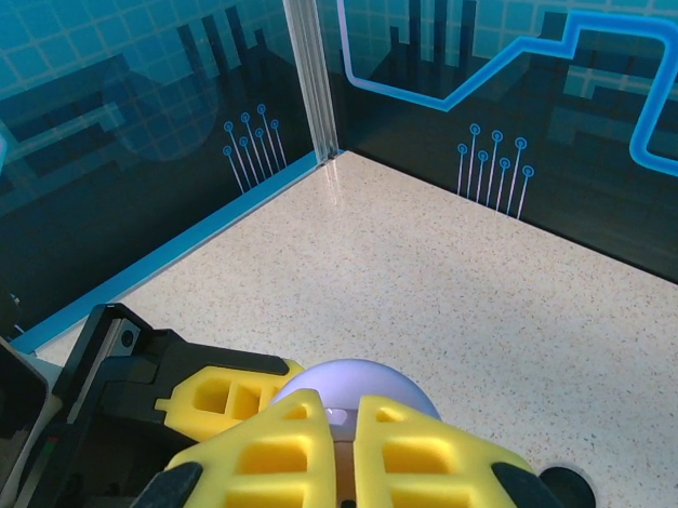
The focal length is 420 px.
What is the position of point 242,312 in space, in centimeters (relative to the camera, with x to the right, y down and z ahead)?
(-13.8, 8.4, 60.5)

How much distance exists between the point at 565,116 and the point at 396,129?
29.6 cm

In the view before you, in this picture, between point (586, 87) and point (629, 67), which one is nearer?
point (629, 67)

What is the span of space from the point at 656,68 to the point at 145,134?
66.7cm

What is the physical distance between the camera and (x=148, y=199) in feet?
2.315

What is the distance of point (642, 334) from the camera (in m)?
0.494

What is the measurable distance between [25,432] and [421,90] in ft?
2.197

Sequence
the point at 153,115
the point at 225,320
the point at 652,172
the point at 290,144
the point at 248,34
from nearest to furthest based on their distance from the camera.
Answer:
the point at 652,172 → the point at 225,320 → the point at 153,115 → the point at 248,34 → the point at 290,144

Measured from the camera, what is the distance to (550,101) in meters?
0.531

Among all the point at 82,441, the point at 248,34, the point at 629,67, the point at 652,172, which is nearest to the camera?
the point at 82,441

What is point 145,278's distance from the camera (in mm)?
691

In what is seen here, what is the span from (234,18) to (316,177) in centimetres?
30.0

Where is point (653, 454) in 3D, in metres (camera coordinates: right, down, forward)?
(0.304, 0.194, 0.403)

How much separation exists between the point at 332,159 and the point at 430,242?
319mm

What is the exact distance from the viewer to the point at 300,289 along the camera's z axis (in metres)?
0.623

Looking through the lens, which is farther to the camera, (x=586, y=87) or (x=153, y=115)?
(x=153, y=115)

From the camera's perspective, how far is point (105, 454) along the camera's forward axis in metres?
0.125

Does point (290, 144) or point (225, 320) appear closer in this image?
point (225, 320)

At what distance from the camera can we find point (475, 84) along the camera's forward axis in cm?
59.5

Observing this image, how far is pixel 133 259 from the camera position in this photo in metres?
0.734

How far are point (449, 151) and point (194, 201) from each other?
1.495 feet

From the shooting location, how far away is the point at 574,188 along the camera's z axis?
57.2 cm

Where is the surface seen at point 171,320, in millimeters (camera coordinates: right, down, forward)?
(-244, 97, 614)
